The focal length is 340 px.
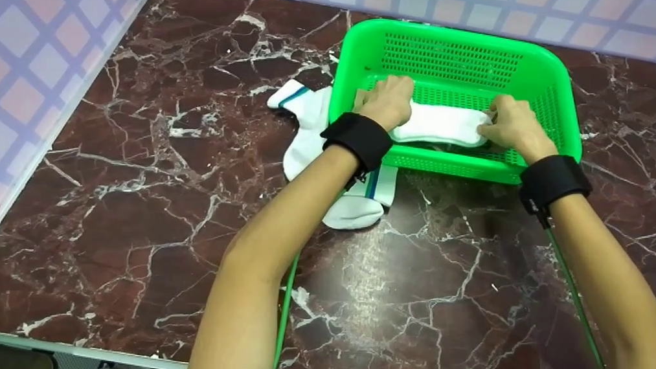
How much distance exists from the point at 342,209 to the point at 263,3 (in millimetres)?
501

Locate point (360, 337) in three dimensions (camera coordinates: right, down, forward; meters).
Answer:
(0.043, 0.204, 0.446)

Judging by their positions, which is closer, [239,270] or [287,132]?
[239,270]

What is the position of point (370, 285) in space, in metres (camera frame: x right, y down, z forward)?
(0.060, 0.144, 0.476)

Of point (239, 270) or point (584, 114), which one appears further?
point (584, 114)

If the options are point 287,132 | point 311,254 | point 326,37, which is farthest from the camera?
point 326,37

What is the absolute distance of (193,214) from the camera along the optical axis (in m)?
0.529

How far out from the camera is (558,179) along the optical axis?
37.9 cm

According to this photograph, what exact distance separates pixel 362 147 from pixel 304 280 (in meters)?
0.216

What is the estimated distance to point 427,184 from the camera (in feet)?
1.799

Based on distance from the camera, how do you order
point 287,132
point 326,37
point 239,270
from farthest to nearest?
1. point 326,37
2. point 287,132
3. point 239,270

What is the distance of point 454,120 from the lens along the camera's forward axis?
0.547 m

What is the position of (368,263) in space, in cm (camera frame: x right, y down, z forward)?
(5.9, 11.6, 49.0)

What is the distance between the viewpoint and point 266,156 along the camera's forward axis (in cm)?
57.7

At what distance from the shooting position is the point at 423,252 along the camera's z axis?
497mm

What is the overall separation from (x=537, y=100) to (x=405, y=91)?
11.48 inches

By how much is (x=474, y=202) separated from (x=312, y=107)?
1.037 feet

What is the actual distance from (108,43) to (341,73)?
528 mm

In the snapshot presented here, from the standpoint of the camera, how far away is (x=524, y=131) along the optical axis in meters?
0.424

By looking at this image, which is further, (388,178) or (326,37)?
(326,37)

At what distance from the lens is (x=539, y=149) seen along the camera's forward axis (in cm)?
40.6

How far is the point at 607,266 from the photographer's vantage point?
1.065 ft

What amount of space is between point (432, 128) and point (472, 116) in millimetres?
75
